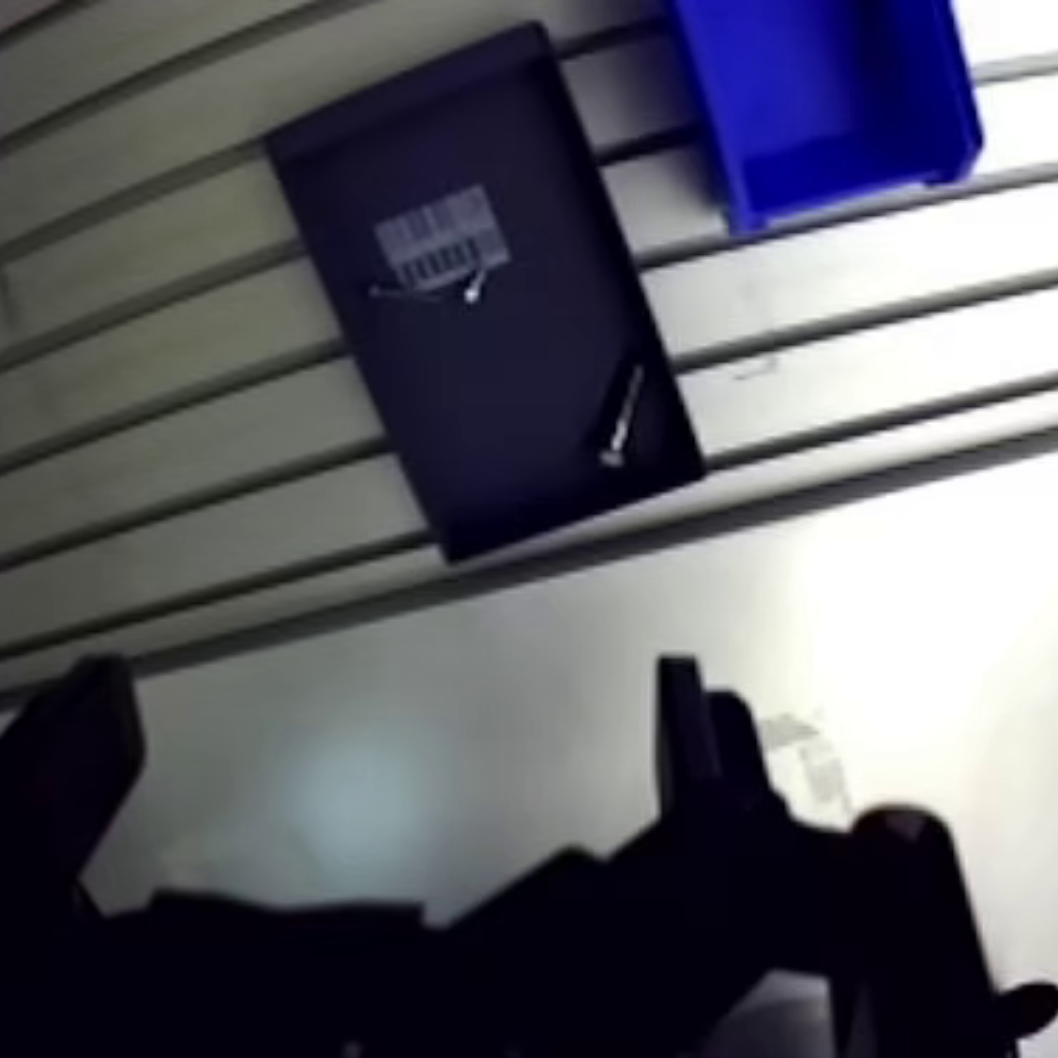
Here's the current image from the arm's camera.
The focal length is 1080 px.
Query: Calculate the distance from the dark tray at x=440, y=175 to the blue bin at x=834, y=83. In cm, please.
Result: 17.5
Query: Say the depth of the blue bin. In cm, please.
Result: 42.5
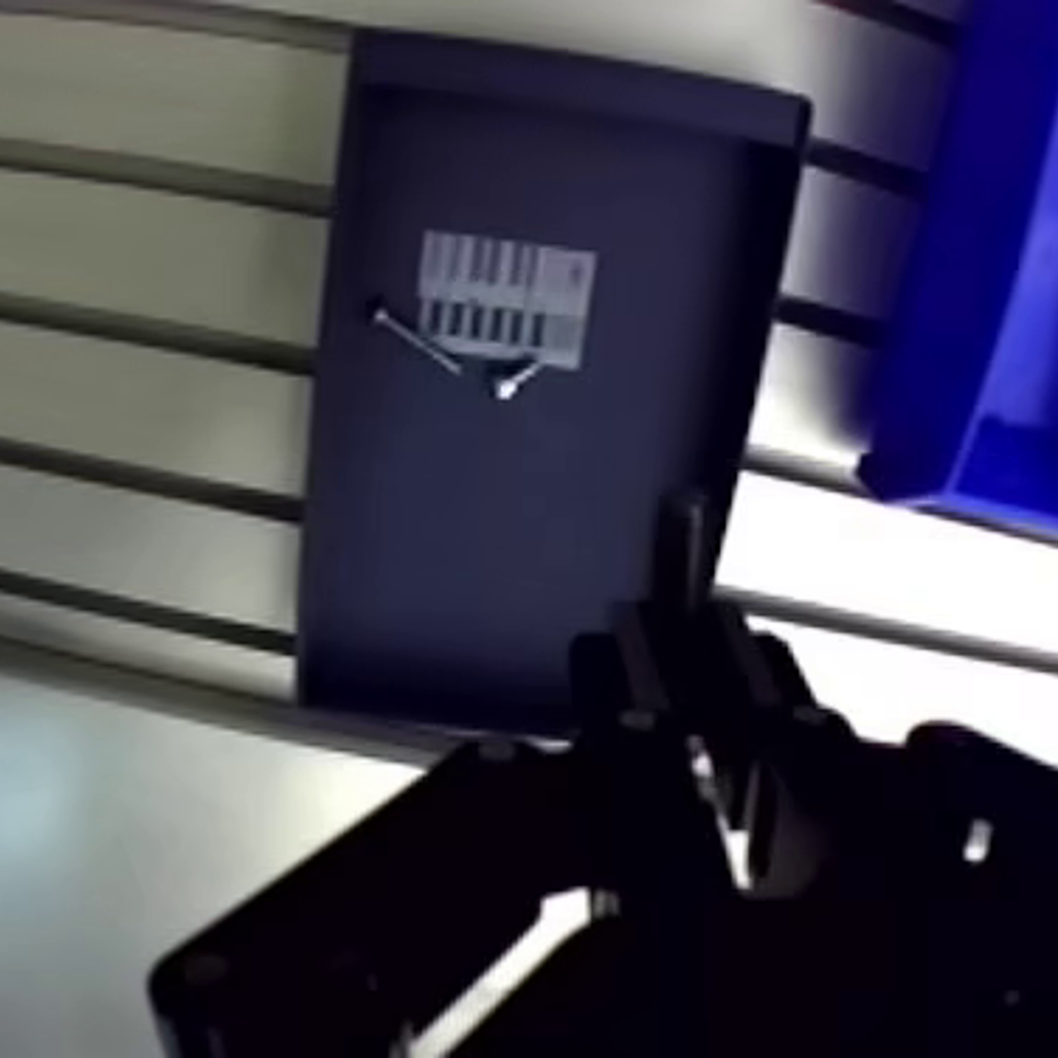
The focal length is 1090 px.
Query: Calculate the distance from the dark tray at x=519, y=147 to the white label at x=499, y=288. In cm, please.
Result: 4.2
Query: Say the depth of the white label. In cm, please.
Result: 31.3
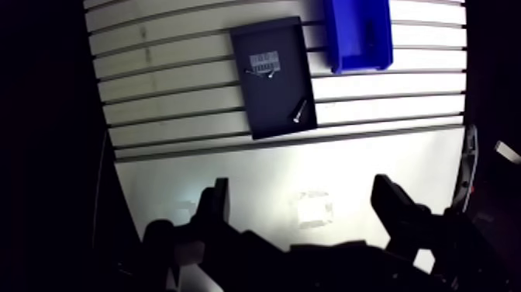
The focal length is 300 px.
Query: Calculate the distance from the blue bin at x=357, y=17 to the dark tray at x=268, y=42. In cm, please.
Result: 17.7
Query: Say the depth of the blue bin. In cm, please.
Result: 49.3
